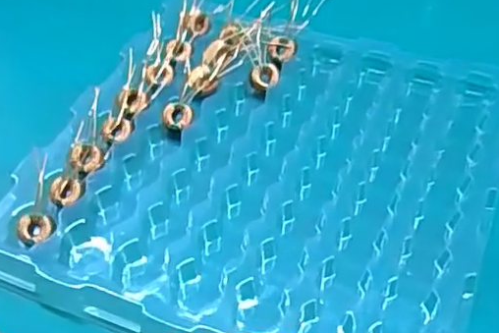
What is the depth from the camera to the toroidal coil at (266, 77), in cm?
46.3
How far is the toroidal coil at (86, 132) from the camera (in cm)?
41.7
